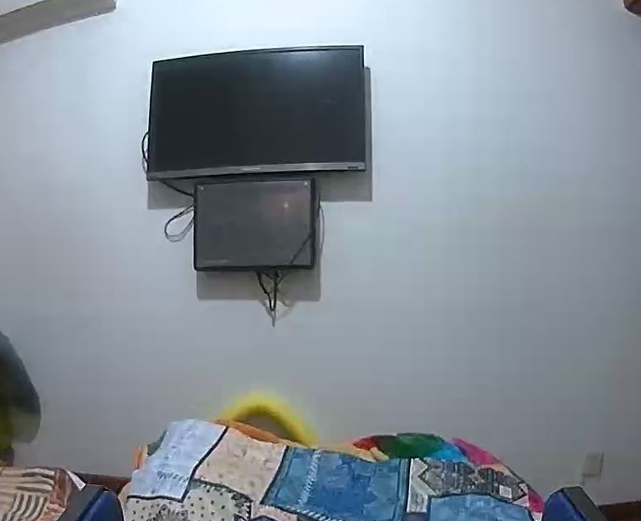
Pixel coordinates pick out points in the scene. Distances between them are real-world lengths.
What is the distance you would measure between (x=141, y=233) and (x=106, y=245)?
142 millimetres

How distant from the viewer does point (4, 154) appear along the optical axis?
177.3 centimetres

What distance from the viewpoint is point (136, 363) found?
5.599 feet

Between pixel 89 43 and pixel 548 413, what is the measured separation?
7.206 ft

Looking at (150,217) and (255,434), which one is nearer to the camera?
(255,434)

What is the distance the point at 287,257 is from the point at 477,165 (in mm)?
698

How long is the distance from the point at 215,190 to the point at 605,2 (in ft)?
5.450

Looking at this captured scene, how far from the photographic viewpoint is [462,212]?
5.439ft

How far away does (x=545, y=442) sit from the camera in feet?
5.343

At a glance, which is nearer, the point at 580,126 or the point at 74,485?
the point at 74,485

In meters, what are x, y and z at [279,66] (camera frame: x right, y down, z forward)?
(-0.136, -0.651, 1.641)

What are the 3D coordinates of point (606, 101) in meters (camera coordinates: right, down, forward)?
(1.029, -0.624, 1.636)

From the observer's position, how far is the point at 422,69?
1679 mm

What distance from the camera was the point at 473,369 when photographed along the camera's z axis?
5.396 ft

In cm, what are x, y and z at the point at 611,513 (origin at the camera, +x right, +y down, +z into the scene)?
(114.8, 93.6, 160.7)

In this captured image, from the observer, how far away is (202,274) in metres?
1.704

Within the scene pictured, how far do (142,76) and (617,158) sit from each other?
172.3 centimetres

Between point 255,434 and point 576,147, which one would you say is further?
point 576,147

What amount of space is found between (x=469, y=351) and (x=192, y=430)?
1.009 metres

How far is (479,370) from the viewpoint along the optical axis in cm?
164.4

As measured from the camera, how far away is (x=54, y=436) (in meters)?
1.715
